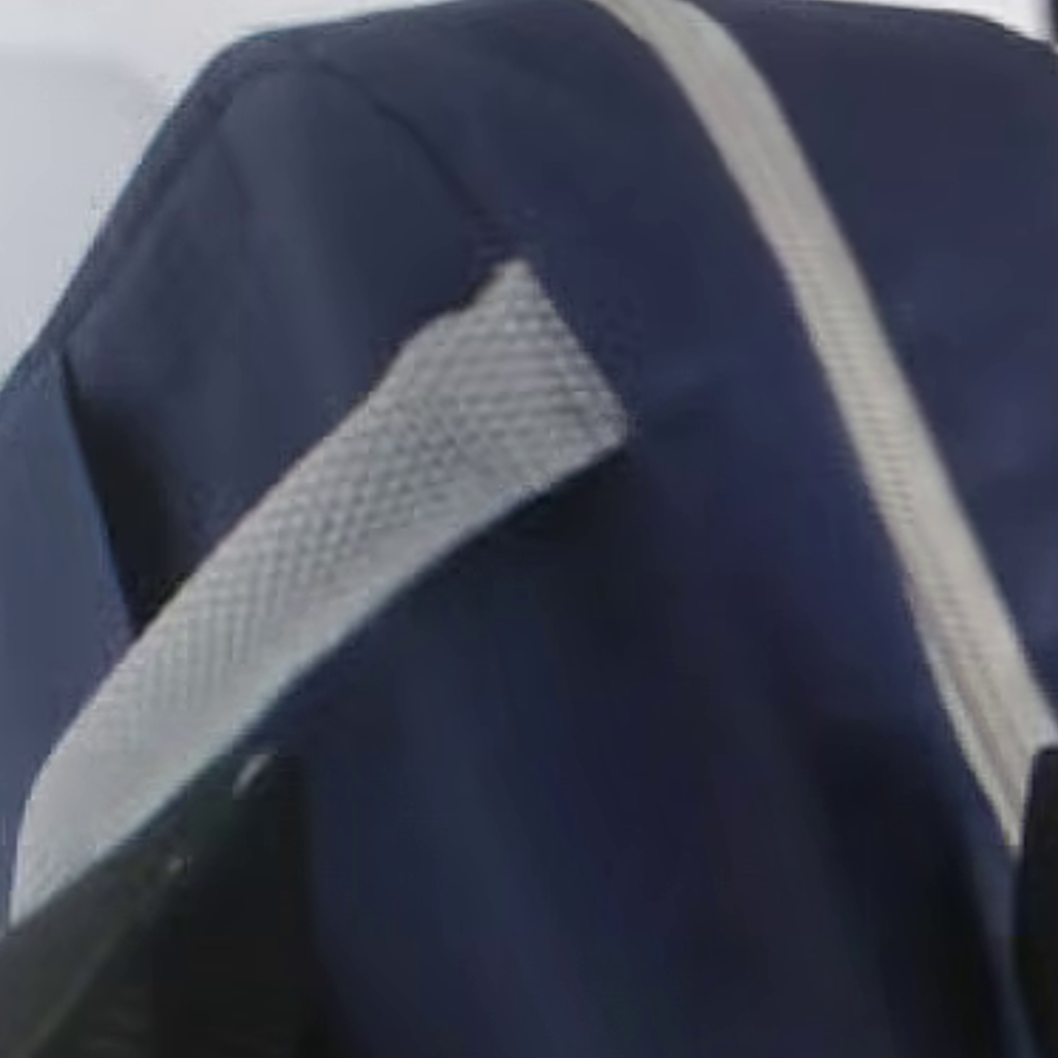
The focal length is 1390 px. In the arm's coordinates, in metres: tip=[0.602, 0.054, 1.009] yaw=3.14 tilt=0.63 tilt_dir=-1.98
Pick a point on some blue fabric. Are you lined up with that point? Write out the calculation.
Blue fabric: pixel (667, 699)
Where the gripper would land if lowered vertically: (672, 893)
Offset right in the picture: about -0.003 m
Offset up in the picture: about 0.017 m
Picture right, in the arm's axes = (cos(yaw), sin(yaw)) = (cos(3.14), sin(3.14)) = (-1.000, 0.002)
Picture up, in the arm's axes = (-sin(yaw), cos(yaw)) = (-0.002, -1.000)
Move = offset right * picture right + offset up * picture up = -0.003 * (-1.000, 0.002) + 0.017 * (-0.002, -1.000) = (0.003, -0.017) m
New position = tip + move = (0.602, 0.054) + (0.003, -0.017) = (0.605, 0.037) m
Distance to move = sqrt(0.003^2 + (-0.017)^2) = 0.017 m
Lined up (within 0.02 m)? 0.017 < 0.02, so yes
